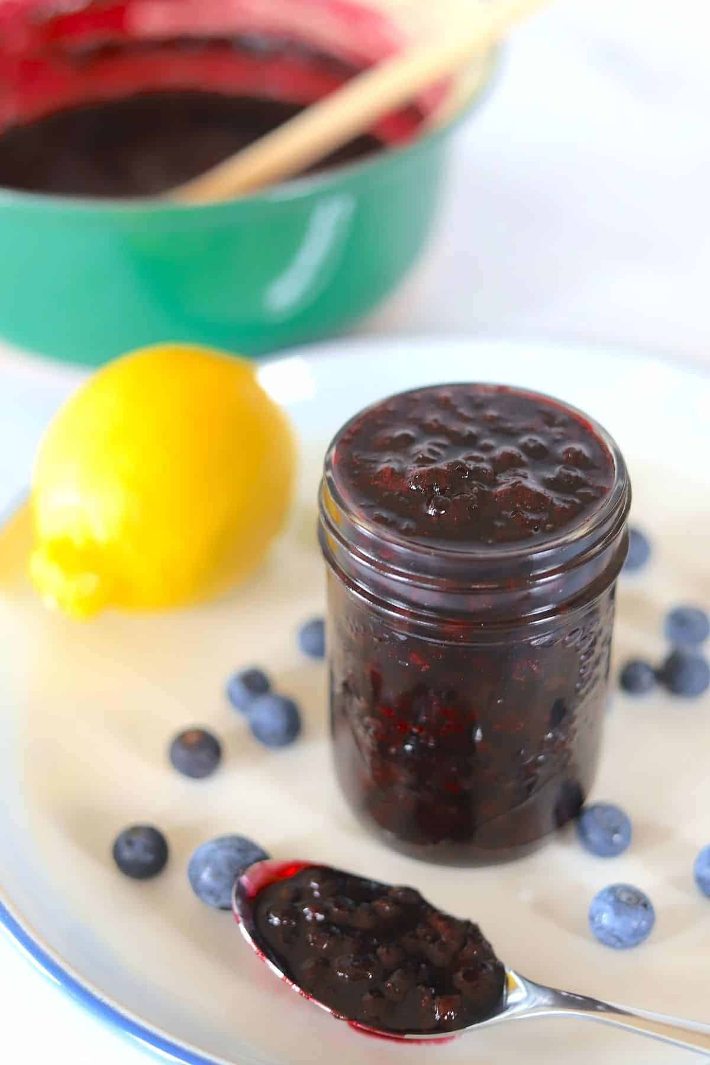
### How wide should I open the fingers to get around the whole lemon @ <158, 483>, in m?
0.067 meters

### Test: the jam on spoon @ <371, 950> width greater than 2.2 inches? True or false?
false

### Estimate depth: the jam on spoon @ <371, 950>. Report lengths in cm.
37.7 centimeters

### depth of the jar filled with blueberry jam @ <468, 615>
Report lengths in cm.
36.3 centimeters

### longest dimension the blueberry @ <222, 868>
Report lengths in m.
0.018 meters

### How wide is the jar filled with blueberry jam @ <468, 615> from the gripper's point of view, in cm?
6.3 centimeters

